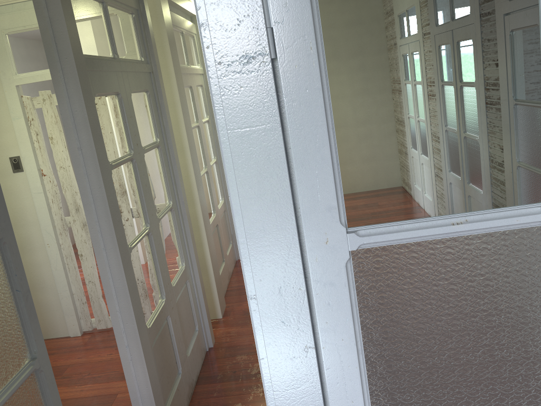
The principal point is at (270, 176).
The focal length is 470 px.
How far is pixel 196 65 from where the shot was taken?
189 inches

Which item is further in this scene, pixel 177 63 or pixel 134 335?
pixel 177 63

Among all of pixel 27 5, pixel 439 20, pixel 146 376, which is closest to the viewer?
pixel 439 20

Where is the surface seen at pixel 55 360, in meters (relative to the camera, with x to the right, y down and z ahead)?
(-1.73, 1.48, 3.76)

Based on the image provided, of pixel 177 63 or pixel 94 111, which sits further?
pixel 177 63

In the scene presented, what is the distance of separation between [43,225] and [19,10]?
5.61 ft

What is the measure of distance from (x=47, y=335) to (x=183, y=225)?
1.89 m

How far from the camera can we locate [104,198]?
211cm

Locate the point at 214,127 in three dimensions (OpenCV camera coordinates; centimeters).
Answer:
(-60, -53, 501)

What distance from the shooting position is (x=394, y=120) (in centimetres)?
82

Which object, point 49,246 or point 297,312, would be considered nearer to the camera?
point 297,312

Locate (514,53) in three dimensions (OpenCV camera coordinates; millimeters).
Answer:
(409, -206, 782)

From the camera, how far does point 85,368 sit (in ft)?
11.7

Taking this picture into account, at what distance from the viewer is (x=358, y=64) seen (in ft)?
2.62

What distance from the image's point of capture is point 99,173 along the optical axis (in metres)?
2.09

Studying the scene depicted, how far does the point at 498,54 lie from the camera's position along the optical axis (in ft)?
2.57

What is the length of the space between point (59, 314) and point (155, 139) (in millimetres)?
2047

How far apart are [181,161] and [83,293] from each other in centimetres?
150

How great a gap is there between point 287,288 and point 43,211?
11.7 feet

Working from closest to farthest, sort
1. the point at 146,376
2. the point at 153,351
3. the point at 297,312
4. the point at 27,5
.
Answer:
the point at 297,312, the point at 146,376, the point at 153,351, the point at 27,5

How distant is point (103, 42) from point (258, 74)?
516cm

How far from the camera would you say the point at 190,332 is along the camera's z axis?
3251 mm

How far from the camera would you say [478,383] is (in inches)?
35.9
